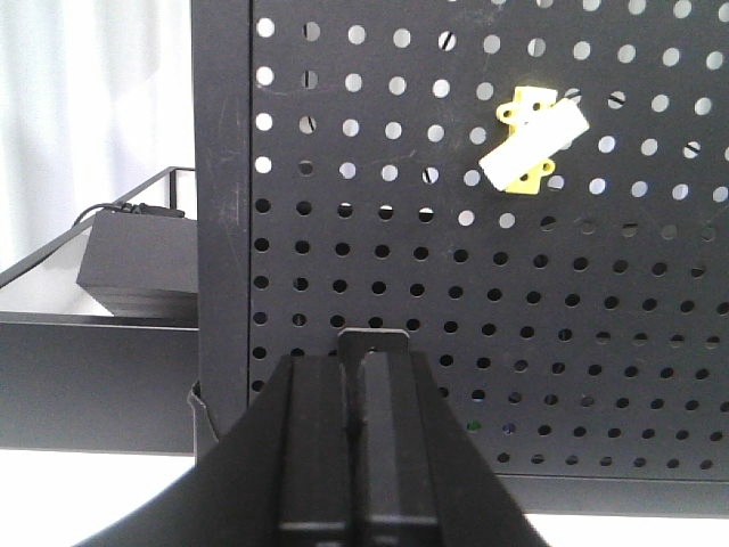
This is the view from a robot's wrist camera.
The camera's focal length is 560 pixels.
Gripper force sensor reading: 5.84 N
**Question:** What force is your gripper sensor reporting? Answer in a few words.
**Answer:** 5.84 N

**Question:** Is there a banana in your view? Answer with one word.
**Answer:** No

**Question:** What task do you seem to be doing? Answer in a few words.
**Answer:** Reaching toward a perforated panel

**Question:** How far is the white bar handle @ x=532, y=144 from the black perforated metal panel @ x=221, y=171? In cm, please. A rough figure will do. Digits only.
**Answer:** 11

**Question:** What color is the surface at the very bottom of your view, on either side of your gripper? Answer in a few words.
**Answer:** Bright white

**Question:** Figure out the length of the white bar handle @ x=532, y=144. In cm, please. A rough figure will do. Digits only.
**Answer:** 4

